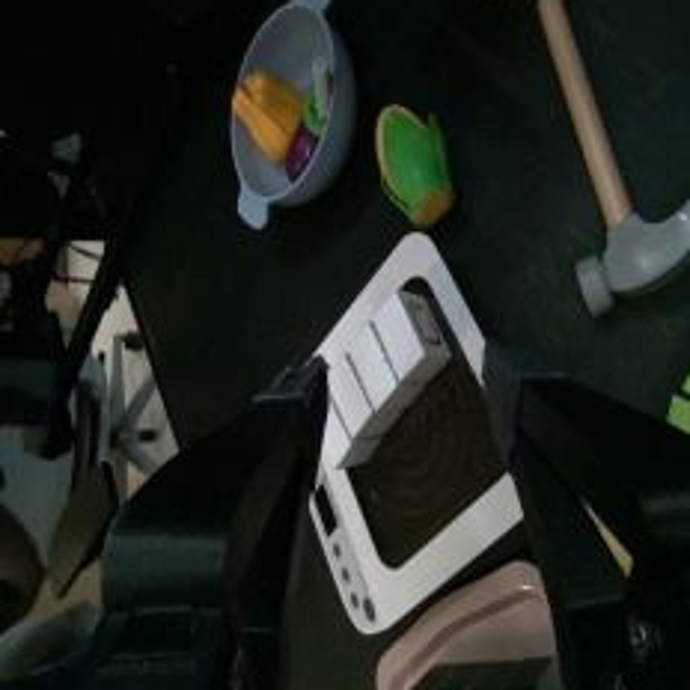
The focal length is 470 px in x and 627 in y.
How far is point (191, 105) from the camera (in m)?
0.550
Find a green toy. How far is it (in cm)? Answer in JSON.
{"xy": [411, 153], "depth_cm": 31.5}
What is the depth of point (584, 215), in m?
0.287
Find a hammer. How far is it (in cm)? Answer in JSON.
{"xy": [640, 257], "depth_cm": 24.4}
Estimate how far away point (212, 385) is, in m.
0.495
